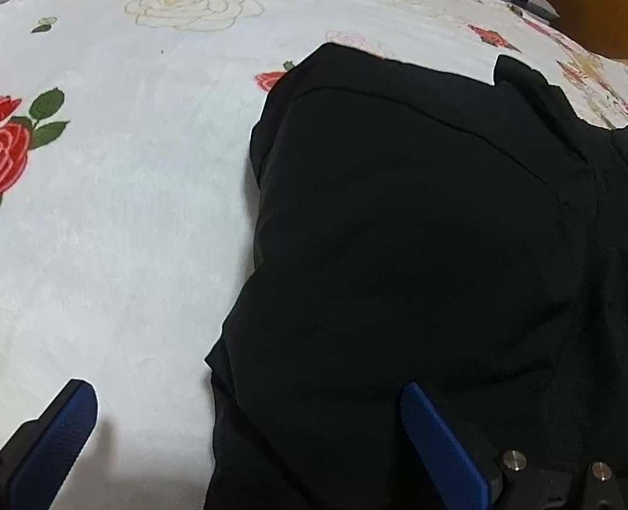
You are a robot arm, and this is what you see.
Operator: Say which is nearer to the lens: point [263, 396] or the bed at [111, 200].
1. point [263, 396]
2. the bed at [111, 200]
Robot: 1.
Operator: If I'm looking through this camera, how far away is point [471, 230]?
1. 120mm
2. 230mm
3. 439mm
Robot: 1.
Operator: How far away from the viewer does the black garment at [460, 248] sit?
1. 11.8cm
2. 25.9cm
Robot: 1.
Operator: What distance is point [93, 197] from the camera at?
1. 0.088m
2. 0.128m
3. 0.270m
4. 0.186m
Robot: 4.
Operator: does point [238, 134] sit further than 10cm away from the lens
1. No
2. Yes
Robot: 2.
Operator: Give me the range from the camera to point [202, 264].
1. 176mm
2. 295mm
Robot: 1.
